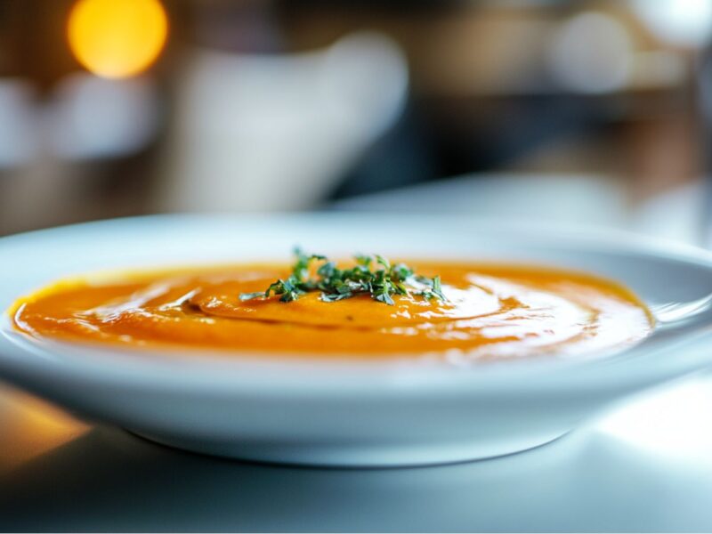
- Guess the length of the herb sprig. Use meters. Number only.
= 0.050
